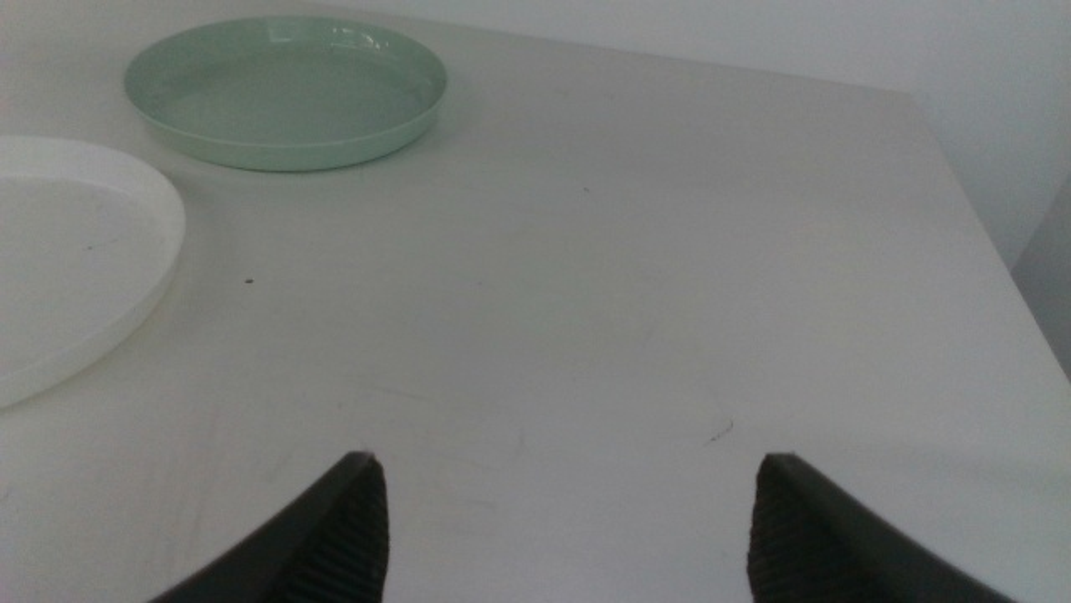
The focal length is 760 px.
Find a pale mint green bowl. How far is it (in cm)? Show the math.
Position in the image: (265, 92)
Endpoints: (128, 93), (442, 93)
Apparent size = 442 - 128 = 314 px
True size ~ 17.9 cm
Distance from the camera = focal length * true size / apparent size = 760 * 17.9 / 314 = 43.3 cm
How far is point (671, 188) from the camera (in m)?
0.440
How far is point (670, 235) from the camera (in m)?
0.400
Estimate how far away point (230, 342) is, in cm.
30.7
